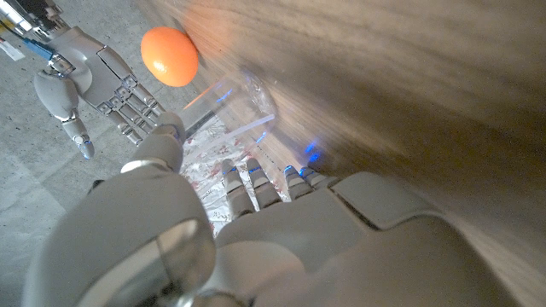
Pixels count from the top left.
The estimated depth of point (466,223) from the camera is 8 centimeters.
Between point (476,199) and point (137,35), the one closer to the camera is point (476,199).
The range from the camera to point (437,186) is 8 centimeters.
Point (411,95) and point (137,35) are 93 centimeters apart.
